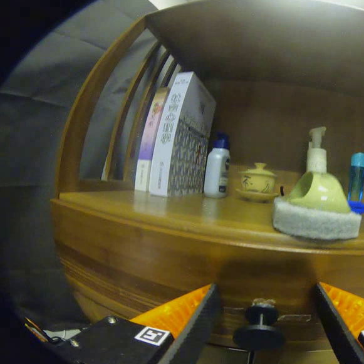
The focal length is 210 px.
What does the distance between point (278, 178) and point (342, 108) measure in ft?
0.953

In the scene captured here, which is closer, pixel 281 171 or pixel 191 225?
pixel 191 225

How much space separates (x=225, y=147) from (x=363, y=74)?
38.6 cm

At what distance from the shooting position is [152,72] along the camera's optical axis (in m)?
0.365

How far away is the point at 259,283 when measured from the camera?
0.127m

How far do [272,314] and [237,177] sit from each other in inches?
15.67

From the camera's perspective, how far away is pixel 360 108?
0.364 meters

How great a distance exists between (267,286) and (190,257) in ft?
0.212

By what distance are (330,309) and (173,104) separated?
1.170ft

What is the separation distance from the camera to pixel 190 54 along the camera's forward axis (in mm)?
407

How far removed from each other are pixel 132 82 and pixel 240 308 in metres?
0.402

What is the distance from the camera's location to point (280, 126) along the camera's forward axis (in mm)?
452

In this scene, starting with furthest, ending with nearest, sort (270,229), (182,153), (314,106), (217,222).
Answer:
1. (314,106)
2. (182,153)
3. (217,222)
4. (270,229)

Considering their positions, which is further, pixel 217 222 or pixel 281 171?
pixel 281 171

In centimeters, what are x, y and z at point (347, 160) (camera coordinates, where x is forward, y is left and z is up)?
(37.8, -39.3, 7.5)

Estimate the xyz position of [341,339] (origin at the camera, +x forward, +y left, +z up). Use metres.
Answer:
(0.045, -0.063, -0.086)

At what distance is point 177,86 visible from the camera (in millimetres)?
329

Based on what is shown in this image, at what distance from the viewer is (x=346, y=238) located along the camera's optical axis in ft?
0.361

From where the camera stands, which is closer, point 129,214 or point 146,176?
point 129,214

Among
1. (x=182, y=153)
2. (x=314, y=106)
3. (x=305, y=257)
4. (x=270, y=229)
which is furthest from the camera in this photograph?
(x=314, y=106)

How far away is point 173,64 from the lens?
16.54 inches

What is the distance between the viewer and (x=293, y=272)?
4.61 inches

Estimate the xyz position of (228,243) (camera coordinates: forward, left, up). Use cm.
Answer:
(13.8, -3.2, -5.0)
